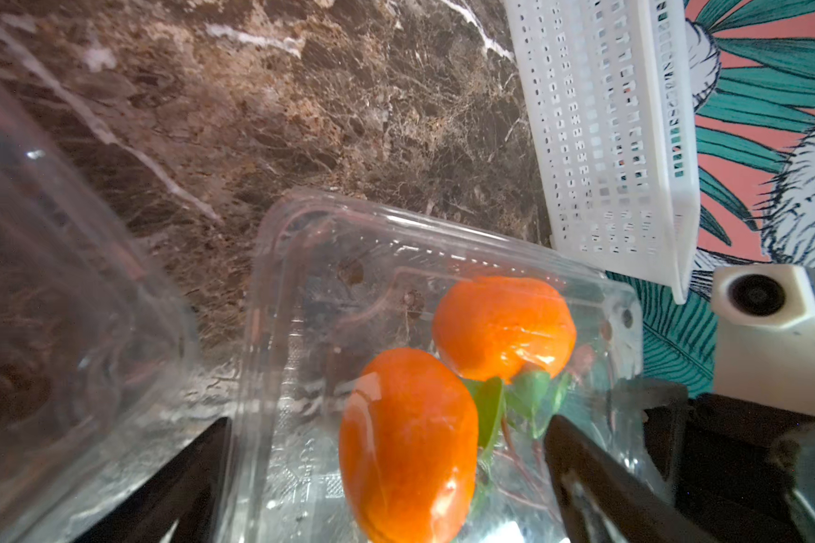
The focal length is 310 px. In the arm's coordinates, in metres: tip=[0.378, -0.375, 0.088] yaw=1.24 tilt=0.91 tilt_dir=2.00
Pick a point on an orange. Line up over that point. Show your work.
Orange: pixel (413, 419)
Where the gripper would land: (288, 385)
Gap right in the picture ≈ 0.018 m
Gap up in the picture ≈ -0.002 m
Picture right, in the arm's axes = (cos(yaw), sin(yaw)) = (cos(1.24), sin(1.24)) = (0.325, 0.946)
Picture up, in the arm's axes = (-sin(yaw), cos(yaw)) = (-0.946, 0.325)
Move = gap right × picture right + gap up × picture up = 0.018 × (0.325, 0.946) + (-0.002) × (-0.946, 0.325) = (0.008, 0.016) m
New position = tip + move = (0.378, -0.375) + (0.008, 0.016) = (0.386, -0.359) m
Distance to move = √(0.008² + 0.016²) = 0.018 m
Lined up already (within 0.02 m)? 0.018 < 0.02, so yes
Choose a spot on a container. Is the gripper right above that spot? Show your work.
Container: pixel (74, 340)
Where the gripper would land: (288, 385)
Gap right in the picture ≈ -0.071 m
Gap up in the picture ≈ 0.026 m
Picture right, in the arm's axes = (cos(yaw), sin(yaw)) = (cos(1.24), sin(1.24)) = (0.325, 0.946)
Picture up, in the arm's axes = (-sin(yaw), cos(yaw)) = (-0.946, 0.325)
Move = gap right × picture right + gap up × picture up = -0.071 × (0.325, 0.946) + 0.026 × (-0.946, 0.325) = (-0.048, -0.059) m
New position = tip + move = (0.378, -0.375) + (-0.048, -0.059) = (0.330, -0.434) m
Distance to move = √((-0.048)² + (-0.059)²) = 0.076 m
Lined up (within 0.02 m)? 0.076 ≥ 0.02, so no
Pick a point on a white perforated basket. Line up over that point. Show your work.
White perforated basket: pixel (597, 37)
Where the gripper would land: (288, 385)
Gap right in the picture ≈ 0.200 m
Gap up in the picture ≈ 0.219 m
Picture right, in the arm's axes = (cos(yaw), sin(yaw)) = (cos(1.24), sin(1.24)) = (0.325, 0.946)
Picture up, in the arm's axes = (-sin(yaw), cos(yaw)) = (-0.946, 0.325)
Move = gap right × picture right + gap up × picture up = 0.200 × (0.325, 0.946) + 0.219 × (-0.946, 0.325) = (-0.142, 0.260) m
New position = tip + move = (0.378, -0.375) + (-0.142, 0.260) = (0.236, -0.115) m
Distance to move = √((-0.142)² + 0.260²) = 0.296 m
Lined up already (within 0.02 m)? 0.296 ≥ 0.02, so no
